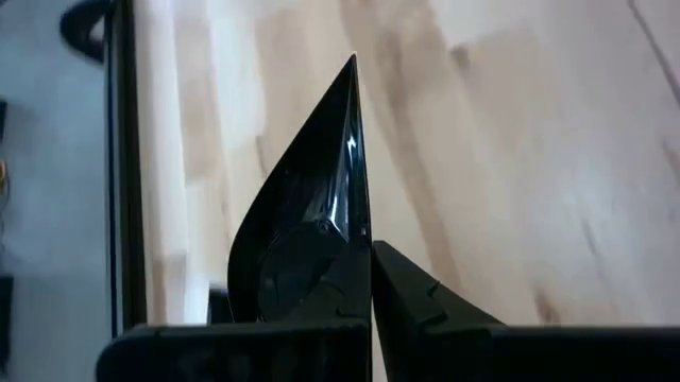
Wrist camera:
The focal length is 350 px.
**Question:** Which one is deeper in the image, the spot at 137,19 or the spot at 173,306? Answer in a sentence.
**Answer:** It would be the spot at 137,19.

**Question:** Please compare the spot at 506,77 and the spot at 659,168 and say which is nearer to the camera. Answer in a sentence.
**Answer:** The spot at 659,168 is closest.

**Question:** Does the camera see the spot at 517,64 from a shorter distance than the spot at 345,186?
**Answer:** no

**Question:** What's the depth to the spot at 506,253, in cm? Answer in a sentence.
**Answer:** It's 17.5 centimetres away.

**Question:** How far do you reckon the spot at 659,168 is from the spot at 506,253, in cm? Tell me briefly.
**Answer:** Around 7.6 centimetres, point to point.

**Question:** Between the spot at 517,64 and the spot at 506,77, what's the distance, in cm? Tell me briefly.
**Answer:** About 0.9 centimetres, straight-line.

**Question:** What's the spatial distance between the spot at 173,306 and the spot at 345,186, in cm? Tell me briefly.
**Answer:** Looks like 22.0 centimetres.

